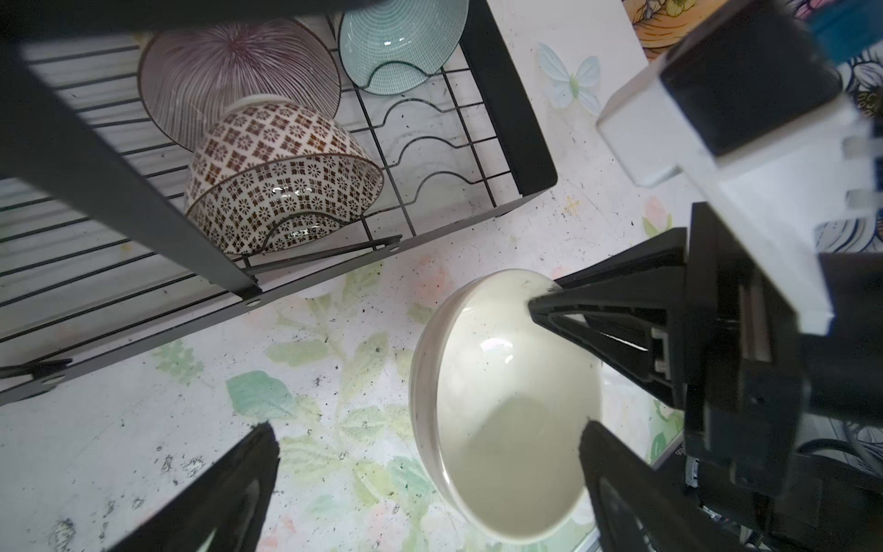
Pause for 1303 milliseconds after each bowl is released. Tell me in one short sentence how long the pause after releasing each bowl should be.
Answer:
The pause should be 1303 milliseconds.
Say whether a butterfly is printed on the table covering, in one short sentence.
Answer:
Yes, a butterfly is printed on the table covering.
How far sideways, vertically and forward or back is the pale teal bowl at <401, 43> from the tool tip, in inches? A rough figure will do.
Answer:
1 in left, 5 in up and 11 in forward
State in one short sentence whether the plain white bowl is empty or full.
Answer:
The plain white bowl is empty.
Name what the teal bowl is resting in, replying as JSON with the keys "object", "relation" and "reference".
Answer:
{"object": "teal bowl", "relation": "in", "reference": "black wire dish rack"}
